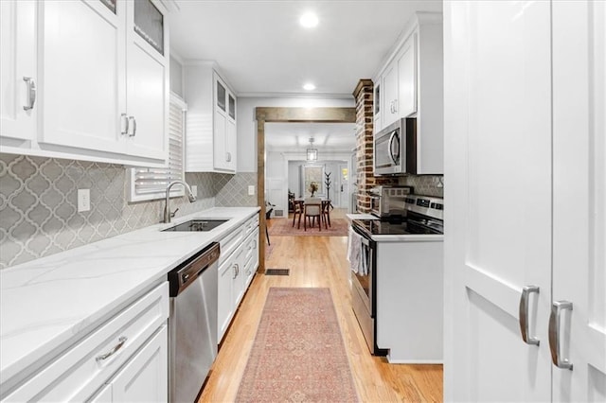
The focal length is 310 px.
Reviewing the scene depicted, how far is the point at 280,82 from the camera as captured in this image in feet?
12.3

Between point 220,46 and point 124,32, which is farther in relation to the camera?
point 220,46

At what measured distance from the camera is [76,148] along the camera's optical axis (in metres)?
1.18

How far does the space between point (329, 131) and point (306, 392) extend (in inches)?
244

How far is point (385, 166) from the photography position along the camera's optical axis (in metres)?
2.70

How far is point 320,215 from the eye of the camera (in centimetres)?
831

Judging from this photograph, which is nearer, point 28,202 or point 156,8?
point 28,202

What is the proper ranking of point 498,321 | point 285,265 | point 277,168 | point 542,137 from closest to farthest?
point 542,137
point 498,321
point 285,265
point 277,168

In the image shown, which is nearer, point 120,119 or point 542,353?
point 542,353

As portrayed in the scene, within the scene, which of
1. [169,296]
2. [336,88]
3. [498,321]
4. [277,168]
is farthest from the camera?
[277,168]

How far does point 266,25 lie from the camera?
7.89 ft

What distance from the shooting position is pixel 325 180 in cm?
1334

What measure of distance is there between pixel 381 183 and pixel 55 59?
118 inches

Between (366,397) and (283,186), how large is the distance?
9.45 metres

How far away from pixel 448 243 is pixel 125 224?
6.57 ft

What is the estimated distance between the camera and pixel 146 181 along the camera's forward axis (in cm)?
241

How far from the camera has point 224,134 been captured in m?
3.61

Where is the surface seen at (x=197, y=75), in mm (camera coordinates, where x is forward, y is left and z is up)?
(3146, 1071, 1282)

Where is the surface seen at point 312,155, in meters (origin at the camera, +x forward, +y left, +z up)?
(8.78, -0.28, 1.30)

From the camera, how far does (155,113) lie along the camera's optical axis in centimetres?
181

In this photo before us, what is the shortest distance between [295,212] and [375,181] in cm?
574

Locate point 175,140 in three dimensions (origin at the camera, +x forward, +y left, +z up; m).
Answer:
(2.98, 1.22, 0.59)

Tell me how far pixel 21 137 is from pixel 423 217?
2645mm
